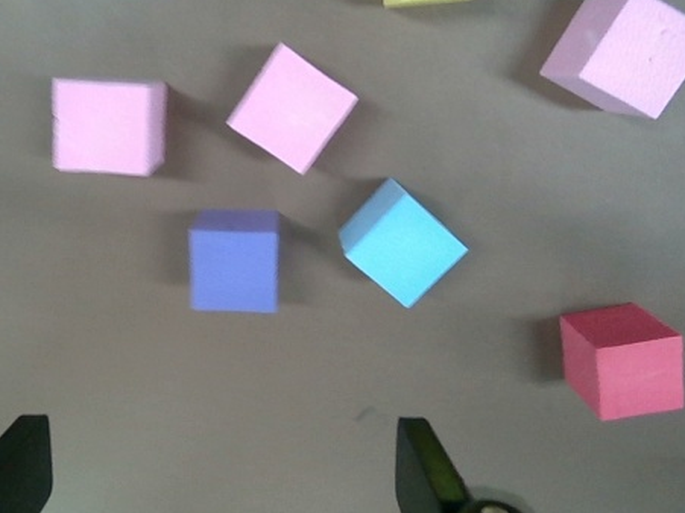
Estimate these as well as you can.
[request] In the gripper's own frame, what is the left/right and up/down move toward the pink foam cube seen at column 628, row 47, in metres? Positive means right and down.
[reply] [0.240, -0.157]
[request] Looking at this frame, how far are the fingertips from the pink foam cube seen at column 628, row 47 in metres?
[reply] 0.359
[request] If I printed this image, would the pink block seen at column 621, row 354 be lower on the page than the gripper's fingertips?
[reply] no
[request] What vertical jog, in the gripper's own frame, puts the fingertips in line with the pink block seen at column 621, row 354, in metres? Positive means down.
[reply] 0.052
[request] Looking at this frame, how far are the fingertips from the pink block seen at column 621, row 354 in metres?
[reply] 0.377
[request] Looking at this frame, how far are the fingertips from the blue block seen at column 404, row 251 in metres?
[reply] 0.270
